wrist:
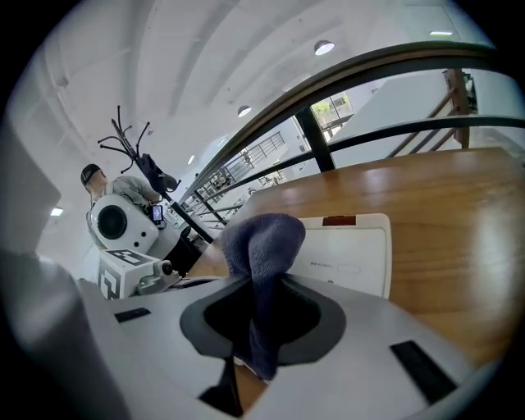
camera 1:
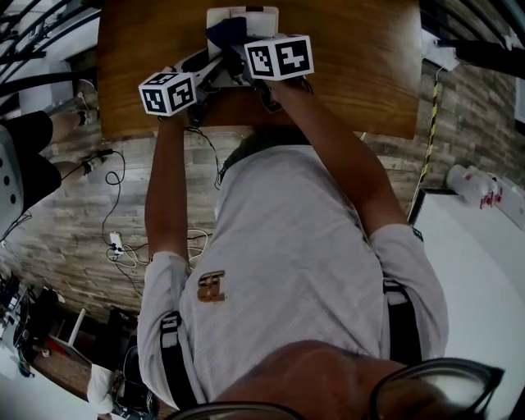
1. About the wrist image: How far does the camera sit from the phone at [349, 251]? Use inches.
4.3
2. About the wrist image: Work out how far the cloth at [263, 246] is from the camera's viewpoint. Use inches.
3.3
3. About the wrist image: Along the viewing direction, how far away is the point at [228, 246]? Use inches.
4.1
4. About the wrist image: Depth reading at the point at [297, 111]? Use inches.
13.4
